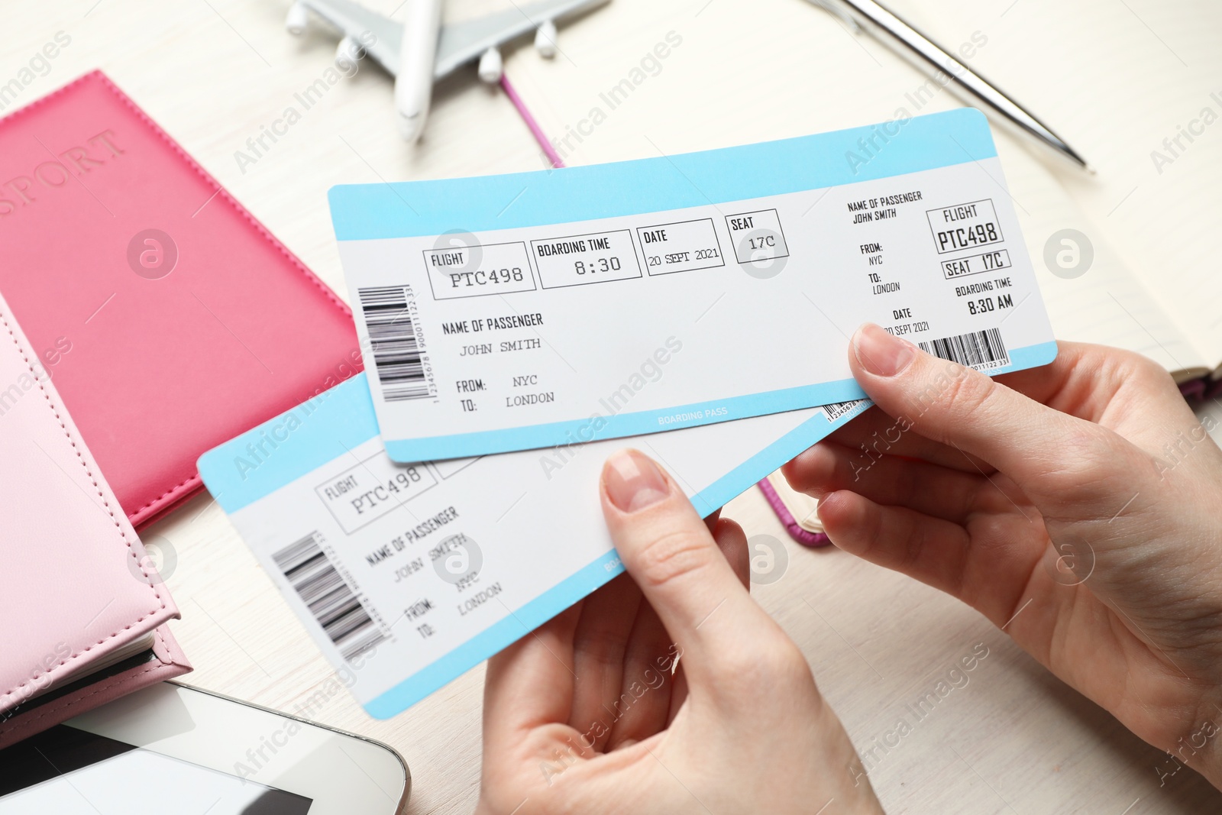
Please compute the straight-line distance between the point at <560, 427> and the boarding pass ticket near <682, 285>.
0.052 m.
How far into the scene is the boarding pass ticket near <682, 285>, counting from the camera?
0.251 m.
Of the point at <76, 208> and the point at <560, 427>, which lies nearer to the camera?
The point at <560, 427>.
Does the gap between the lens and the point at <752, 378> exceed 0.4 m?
No.
